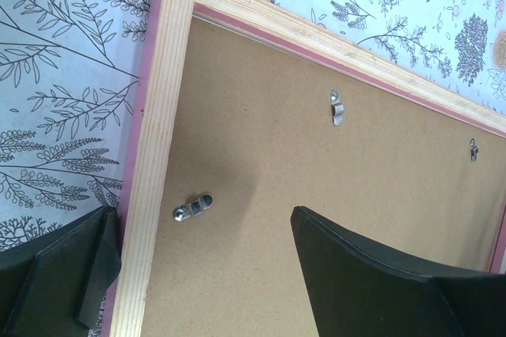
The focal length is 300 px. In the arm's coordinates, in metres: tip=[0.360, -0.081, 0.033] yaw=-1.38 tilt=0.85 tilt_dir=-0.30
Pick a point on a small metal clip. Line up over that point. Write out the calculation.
Small metal clip: at (192, 208)
Going straight down, the gripper lands at: (184, 198)
Offset right in the image: about 0.004 m
Offset up in the image: about -0.006 m
Image right, in the arm's axes = (cos(yaw), sin(yaw)) = (cos(-1.38), sin(-1.38)) = (0.190, -0.982)
Image up, in the arm's axes = (-sin(yaw), cos(yaw)) = (0.982, 0.190)
Move = offset right * image right + offset up * image up = 0.004 * (0.190, -0.982) + (-0.006) * (0.982, 0.190) = (-0.005, -0.005) m
New position = tip + move = (0.360, -0.081) + (-0.005, -0.005) = (0.355, -0.086) m
Distance to move = sqrt((-0.005)^2 + (-0.005)^2) = 0.007 m
Lined up before moving (within 0.02 m)? 0.007 < 0.02, so yes
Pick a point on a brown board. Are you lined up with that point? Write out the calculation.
Brown board: at (380, 171)
Going straight down, the gripper lands at: (184, 198)
Offset right in the image: about 0.169 m
Offset up in the image: about 0.005 m
Image right, in the arm's axes = (cos(yaw), sin(yaw)) = (cos(-1.38), sin(-1.38)) = (0.190, -0.982)
Image up, in the arm's axes = (-sin(yaw), cos(yaw)) = (0.982, 0.190)
Move = offset right * image right + offset up * image up = 0.169 * (0.190, -0.982) + 0.005 * (0.982, 0.190) = (0.037, -0.165) m
New position = tip + move = (0.360, -0.081) + (0.037, -0.165) = (0.397, -0.246) m
Distance to move = sqrt(0.037^2 + (-0.165)^2) = 0.169 m
Lined up (within 0.02 m)? 0.169 >= 0.02, so no
